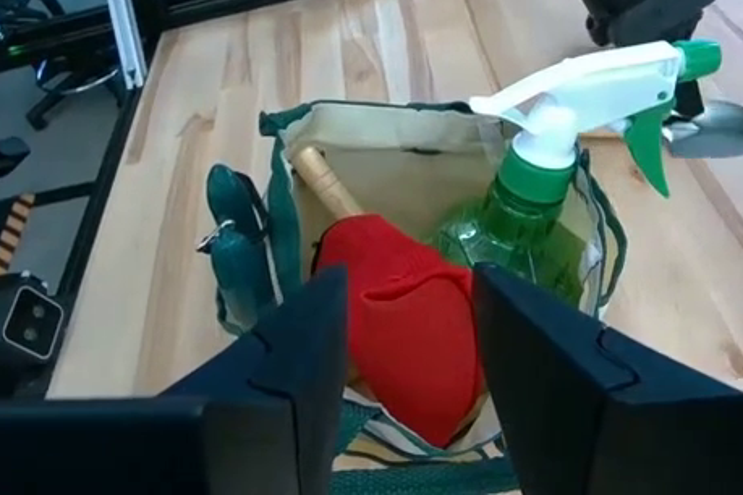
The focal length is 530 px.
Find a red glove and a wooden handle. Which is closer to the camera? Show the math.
Red glove: pixel (399, 317), depth ≈ 19.4 cm
Wooden handle: pixel (326, 180), depth ≈ 29.4 cm
Comparison: 19.4 < 29.4
Answer: red glove
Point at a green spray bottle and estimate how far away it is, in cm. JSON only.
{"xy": [544, 212], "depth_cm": 23.6}
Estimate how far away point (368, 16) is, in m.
0.589
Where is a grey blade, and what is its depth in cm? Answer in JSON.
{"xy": [722, 126], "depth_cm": 39.4}
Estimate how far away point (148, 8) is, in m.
0.639
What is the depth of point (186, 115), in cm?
54.3
